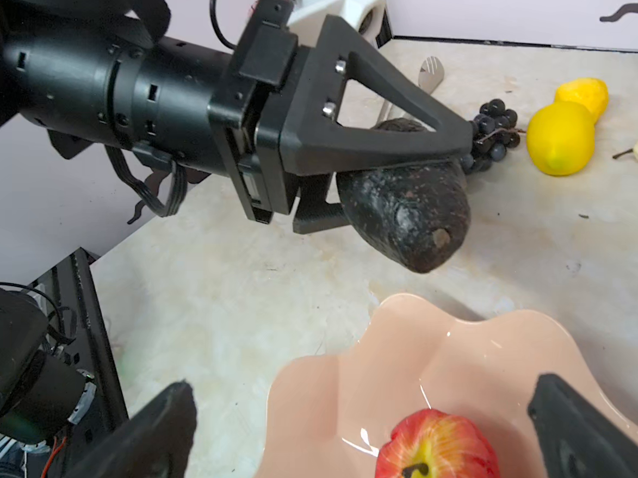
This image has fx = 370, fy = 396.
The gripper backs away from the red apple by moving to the left.
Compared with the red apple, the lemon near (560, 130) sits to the right in the photo.
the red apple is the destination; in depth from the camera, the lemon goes closer
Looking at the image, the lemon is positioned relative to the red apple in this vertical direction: up.
